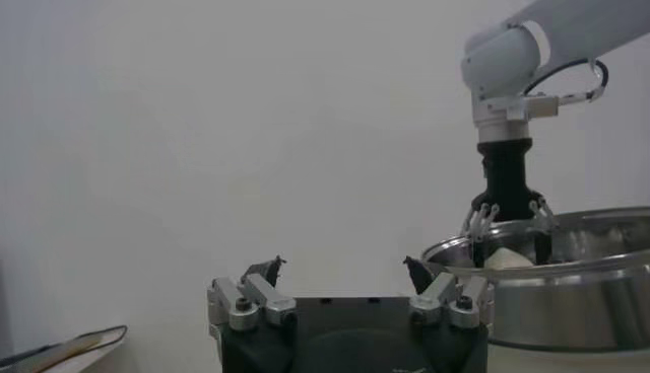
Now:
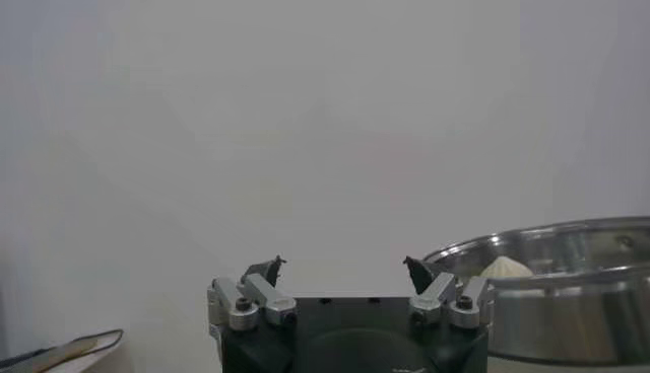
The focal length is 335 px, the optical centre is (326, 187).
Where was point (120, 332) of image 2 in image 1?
[124, 328]
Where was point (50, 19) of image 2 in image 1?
[46, 17]
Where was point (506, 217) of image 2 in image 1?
hidden
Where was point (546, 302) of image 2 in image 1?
[546, 291]
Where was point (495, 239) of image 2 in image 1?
[495, 231]
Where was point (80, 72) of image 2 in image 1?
[78, 70]
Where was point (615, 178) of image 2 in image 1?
[613, 170]
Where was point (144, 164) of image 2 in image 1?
[144, 162]
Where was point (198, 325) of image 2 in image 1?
[201, 321]
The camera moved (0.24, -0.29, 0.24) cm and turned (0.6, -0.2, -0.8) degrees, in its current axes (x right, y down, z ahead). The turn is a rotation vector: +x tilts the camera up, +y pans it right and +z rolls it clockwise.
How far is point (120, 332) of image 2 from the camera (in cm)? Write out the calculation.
Same point in image 1: (124, 328)
Lens distortion: small
Corrected for the turn = (124, 328) rotated by (-0.6, 0.2, 0.8) degrees = (123, 329)
Shift in x = 123 − 120 = 3 px, too small to triangulate
Estimated depth ≈ 65.7 cm
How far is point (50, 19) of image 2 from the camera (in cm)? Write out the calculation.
Same point in image 1: (46, 17)
Lens distortion: small
Corrected for the turn = (46, 17) rotated by (-0.6, 0.2, 0.8) degrees = (52, 18)
Shift in x = 52 − 50 = 2 px, too small to triangulate
Estimated depth ≈ 67.1 cm
